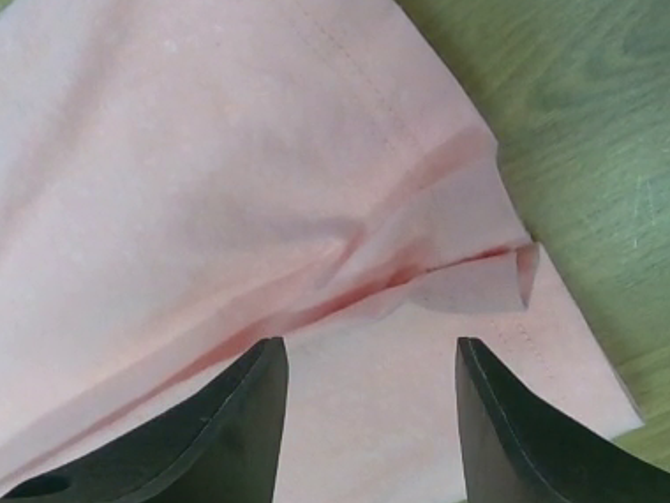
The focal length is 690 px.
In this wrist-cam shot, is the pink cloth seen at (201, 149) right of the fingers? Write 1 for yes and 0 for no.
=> 0
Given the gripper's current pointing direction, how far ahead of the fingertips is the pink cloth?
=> 7.9 cm.
